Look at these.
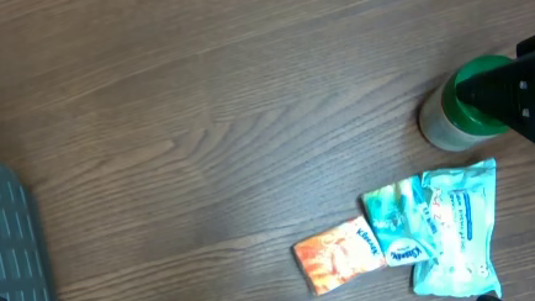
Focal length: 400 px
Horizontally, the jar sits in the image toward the right.
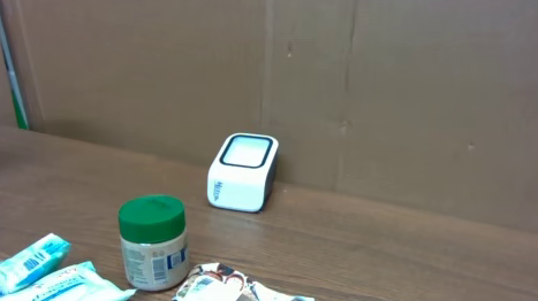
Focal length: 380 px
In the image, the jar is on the left.
